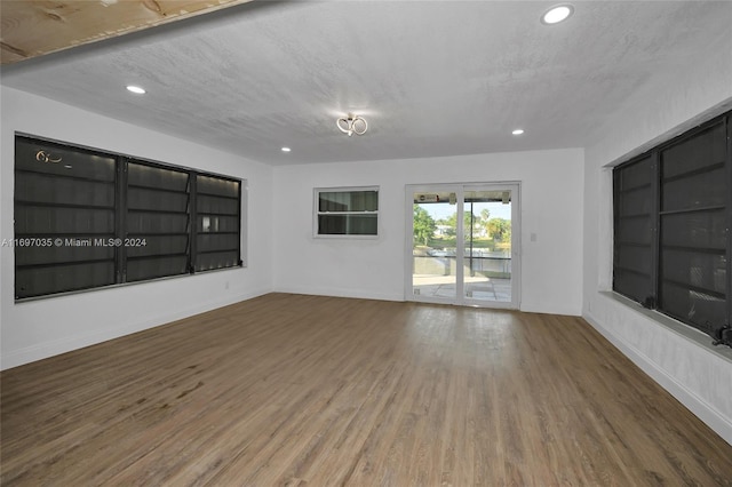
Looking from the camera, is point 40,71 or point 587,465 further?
point 40,71

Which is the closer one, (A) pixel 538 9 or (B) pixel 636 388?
(A) pixel 538 9

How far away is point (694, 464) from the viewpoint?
1.85 metres

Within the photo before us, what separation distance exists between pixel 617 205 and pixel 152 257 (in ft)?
21.5

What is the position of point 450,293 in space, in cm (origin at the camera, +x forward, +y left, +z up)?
(595, -159, -94)

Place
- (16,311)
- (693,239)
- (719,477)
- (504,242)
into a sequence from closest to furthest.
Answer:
(719,477) → (693,239) → (16,311) → (504,242)

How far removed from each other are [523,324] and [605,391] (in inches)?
80.8

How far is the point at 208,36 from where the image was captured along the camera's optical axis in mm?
2209

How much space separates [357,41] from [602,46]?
1.75m

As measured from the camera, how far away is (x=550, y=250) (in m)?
5.34

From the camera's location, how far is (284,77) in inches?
110

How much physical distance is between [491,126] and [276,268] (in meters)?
5.16

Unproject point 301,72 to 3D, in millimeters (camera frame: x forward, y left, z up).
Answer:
(2711, 555, 1469)

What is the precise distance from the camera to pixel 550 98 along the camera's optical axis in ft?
10.6

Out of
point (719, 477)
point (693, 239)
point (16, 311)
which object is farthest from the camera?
point (16, 311)

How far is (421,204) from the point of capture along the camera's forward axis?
242 inches

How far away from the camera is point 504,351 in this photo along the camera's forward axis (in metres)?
3.61

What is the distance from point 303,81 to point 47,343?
3.83 meters

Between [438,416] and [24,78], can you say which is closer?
[438,416]

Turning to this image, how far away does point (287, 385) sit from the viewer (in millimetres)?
2779

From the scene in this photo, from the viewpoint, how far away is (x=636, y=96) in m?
3.09

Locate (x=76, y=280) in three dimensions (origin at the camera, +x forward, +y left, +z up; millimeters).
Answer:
(3754, 3448, -442)

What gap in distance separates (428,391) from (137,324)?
3.93 metres
